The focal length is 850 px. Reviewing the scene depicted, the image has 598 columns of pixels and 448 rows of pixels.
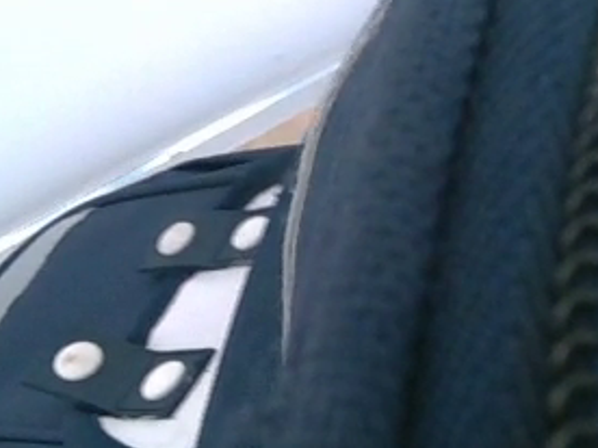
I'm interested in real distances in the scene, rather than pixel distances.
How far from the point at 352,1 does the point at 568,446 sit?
56.4 centimetres

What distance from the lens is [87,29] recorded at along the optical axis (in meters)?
0.501

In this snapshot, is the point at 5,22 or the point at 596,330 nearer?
the point at 596,330

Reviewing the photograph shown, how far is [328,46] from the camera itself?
0.603 meters

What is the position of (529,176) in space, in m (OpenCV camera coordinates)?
(0.017, -0.003, 0.060)

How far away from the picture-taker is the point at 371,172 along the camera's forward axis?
0.205ft

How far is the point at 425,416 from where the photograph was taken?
0.185ft

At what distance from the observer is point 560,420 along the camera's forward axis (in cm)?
5.4

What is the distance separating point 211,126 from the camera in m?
0.532

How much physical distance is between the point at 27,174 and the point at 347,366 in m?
0.514

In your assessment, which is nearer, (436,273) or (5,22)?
(436,273)

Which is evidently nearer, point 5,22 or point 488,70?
point 488,70

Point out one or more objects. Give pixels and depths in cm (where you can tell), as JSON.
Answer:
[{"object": "backpack", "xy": [469, 150], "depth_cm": 6.3}, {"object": "navy pocket", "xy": [102, 369]}]

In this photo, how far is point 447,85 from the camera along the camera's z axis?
0.064 meters

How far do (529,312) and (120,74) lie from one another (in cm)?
50.1

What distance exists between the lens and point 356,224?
61 mm

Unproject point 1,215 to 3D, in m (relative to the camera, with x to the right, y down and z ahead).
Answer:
(-0.189, -0.005, 0.547)
